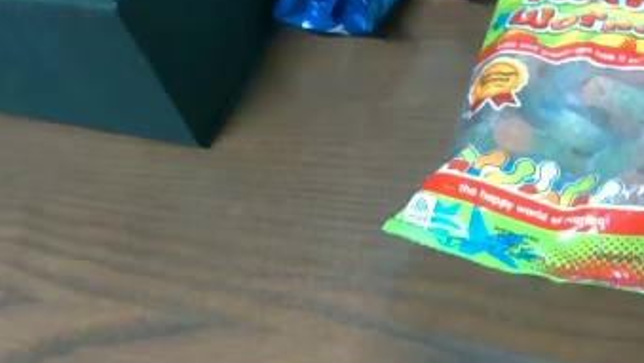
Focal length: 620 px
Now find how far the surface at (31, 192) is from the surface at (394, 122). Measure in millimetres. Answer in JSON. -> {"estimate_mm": 168}
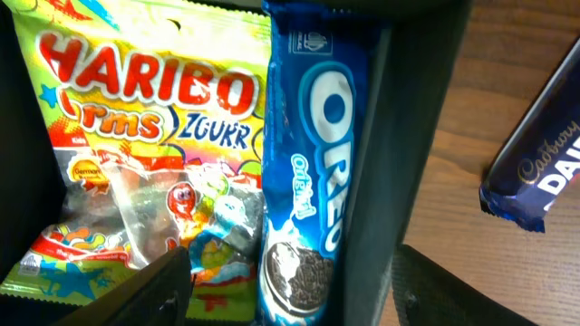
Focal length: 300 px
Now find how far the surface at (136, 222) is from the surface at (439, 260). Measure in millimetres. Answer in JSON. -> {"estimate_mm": 187}
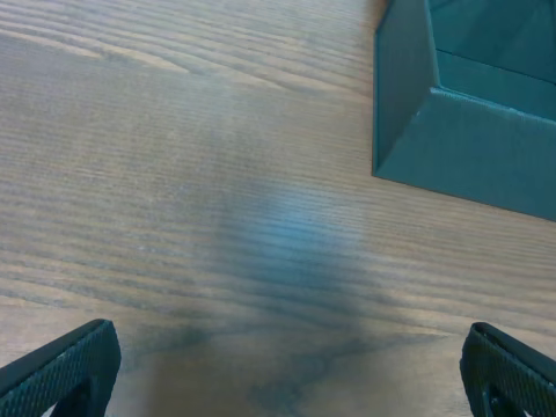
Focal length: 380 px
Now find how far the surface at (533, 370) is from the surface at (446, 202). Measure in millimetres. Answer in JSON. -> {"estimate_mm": 206}
